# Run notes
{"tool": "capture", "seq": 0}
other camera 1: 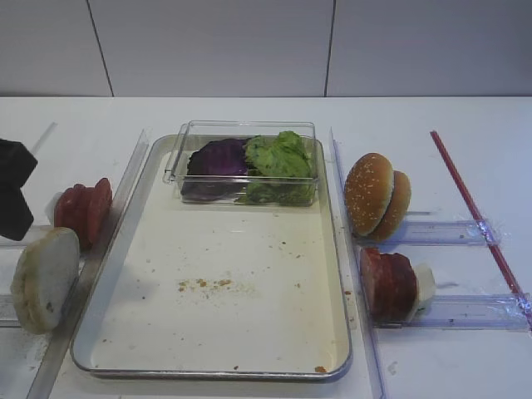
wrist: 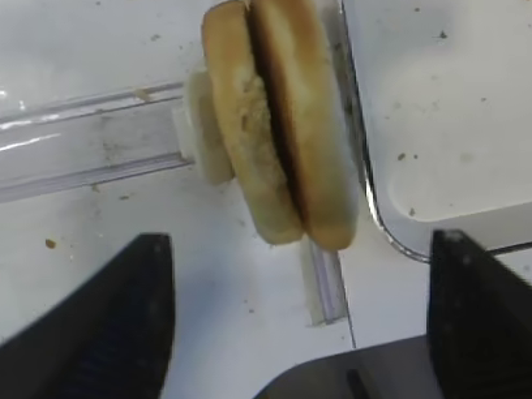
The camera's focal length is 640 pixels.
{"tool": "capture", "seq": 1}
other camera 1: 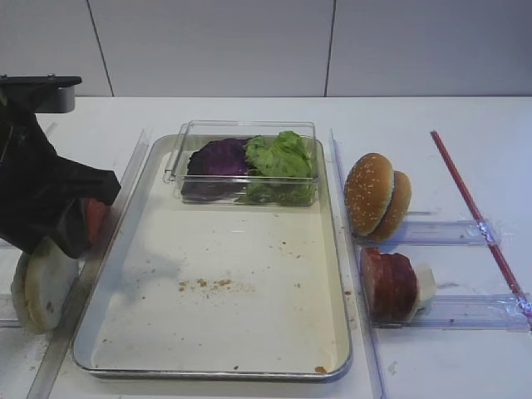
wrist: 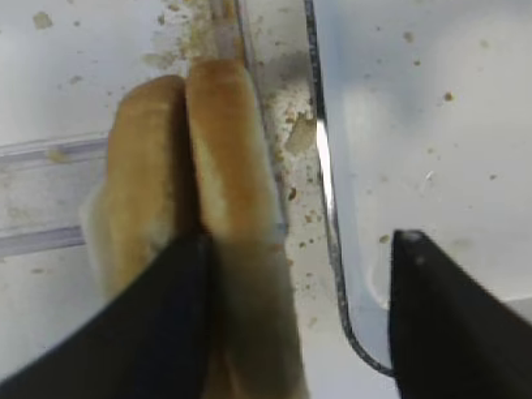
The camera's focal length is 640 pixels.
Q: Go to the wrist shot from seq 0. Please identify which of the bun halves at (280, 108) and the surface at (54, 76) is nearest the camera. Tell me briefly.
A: Looks like the bun halves at (280, 108).
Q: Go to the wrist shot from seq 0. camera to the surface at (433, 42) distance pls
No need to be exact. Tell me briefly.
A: Its depth is about 26 centimetres.
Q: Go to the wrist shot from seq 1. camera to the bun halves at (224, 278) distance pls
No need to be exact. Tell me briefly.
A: Approximately 12 centimetres.
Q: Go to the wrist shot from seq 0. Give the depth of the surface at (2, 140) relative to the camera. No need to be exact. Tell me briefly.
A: About 27 centimetres from the camera.
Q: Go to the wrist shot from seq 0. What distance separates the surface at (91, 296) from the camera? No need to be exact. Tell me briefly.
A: Looks like 9 centimetres.
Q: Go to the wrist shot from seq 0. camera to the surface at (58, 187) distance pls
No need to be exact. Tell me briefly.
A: Maybe 27 centimetres.
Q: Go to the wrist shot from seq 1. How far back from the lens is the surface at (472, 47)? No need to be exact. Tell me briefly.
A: Close to 20 centimetres.
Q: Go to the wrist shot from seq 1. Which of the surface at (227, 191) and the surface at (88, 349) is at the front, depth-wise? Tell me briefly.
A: The surface at (88, 349), it seems.
